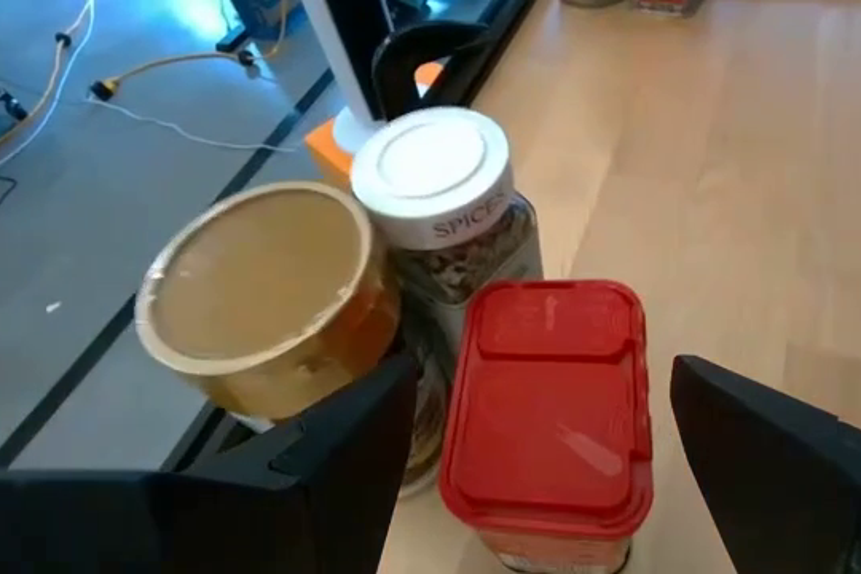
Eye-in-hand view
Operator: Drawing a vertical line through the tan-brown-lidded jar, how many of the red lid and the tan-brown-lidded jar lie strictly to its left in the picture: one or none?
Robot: None.
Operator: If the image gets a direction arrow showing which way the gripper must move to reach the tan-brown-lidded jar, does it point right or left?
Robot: Left.
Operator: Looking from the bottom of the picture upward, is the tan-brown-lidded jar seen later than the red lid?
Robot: Yes.
